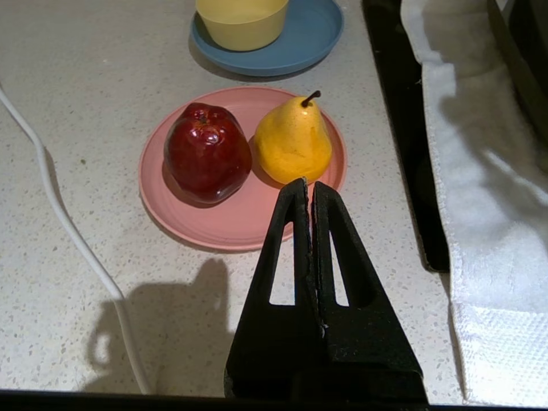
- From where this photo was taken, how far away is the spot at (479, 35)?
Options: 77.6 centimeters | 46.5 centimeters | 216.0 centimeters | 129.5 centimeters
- 46.5 centimeters
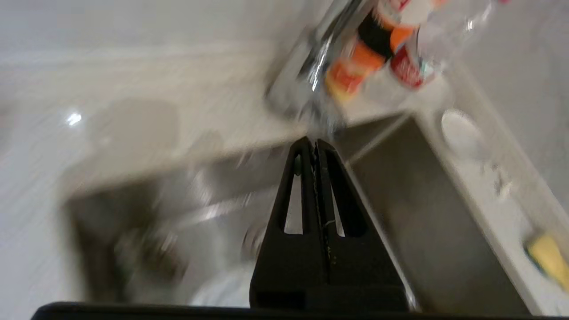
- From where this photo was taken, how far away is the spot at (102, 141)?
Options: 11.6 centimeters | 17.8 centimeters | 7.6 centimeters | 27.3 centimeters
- 27.3 centimeters
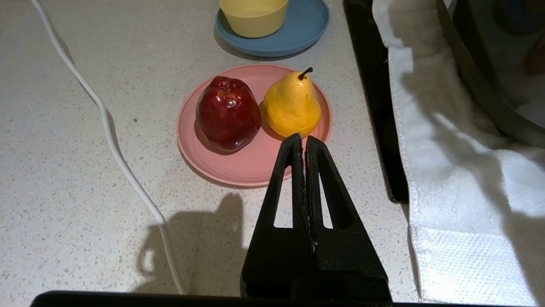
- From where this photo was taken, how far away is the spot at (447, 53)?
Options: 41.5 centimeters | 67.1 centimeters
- 41.5 centimeters
